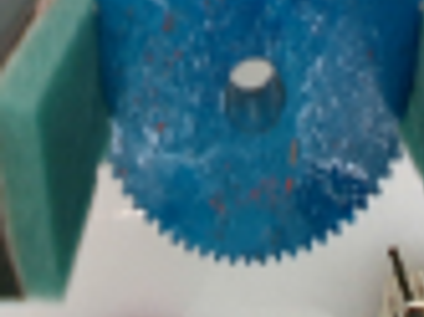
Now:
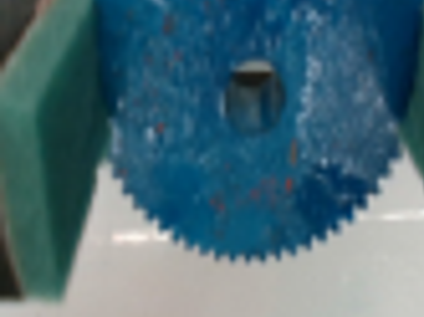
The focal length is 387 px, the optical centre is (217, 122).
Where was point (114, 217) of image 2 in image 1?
[111, 238]
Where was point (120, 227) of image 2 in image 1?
[116, 249]
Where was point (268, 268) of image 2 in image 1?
[275, 292]
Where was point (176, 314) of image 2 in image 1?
out of view
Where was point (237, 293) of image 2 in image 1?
out of view
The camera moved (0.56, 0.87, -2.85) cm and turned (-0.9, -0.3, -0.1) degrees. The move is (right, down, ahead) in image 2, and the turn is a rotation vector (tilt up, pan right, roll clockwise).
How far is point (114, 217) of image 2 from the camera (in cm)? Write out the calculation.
Same point in image 1: (111, 238)
Lens distortion: too large to triangulate
Estimated depth ≈ 41.4 cm
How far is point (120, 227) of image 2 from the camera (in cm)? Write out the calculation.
Same point in image 1: (116, 249)
Lens distortion: too large to triangulate
Estimated depth ≈ 41.6 cm
